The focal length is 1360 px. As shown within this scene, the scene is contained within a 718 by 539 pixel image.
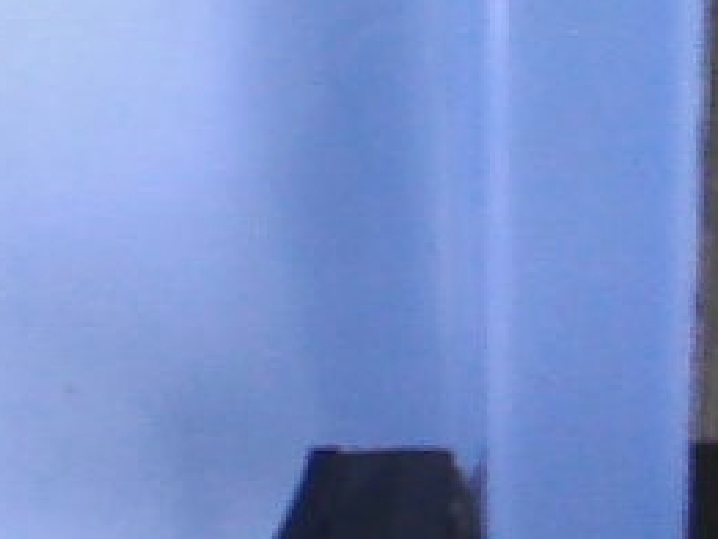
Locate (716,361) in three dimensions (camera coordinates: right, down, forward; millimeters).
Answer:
(47, 12, 177)

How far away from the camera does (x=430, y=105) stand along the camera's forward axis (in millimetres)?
149

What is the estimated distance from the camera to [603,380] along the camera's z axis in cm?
8.5

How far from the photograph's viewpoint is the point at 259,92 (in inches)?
5.95

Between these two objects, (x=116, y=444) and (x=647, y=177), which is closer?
(x=647, y=177)

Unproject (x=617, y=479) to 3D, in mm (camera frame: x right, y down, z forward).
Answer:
(16, 13, 86)

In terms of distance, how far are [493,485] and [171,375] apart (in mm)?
77

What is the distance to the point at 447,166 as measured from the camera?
148 mm

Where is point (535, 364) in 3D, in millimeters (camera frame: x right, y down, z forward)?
(11, 6, 85)

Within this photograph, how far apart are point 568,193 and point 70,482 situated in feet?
0.328

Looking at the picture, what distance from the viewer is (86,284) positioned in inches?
6.30

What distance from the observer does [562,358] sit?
3.33 inches

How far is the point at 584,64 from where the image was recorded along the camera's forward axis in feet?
0.255

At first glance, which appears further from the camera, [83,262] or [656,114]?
[83,262]

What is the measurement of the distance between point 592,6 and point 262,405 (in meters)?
0.092

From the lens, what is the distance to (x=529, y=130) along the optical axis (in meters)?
0.080

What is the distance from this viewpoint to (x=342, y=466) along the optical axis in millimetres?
107

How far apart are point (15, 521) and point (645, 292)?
105 millimetres

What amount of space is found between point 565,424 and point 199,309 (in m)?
0.079

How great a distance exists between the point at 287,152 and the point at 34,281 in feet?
0.107

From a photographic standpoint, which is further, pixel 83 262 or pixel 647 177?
pixel 83 262
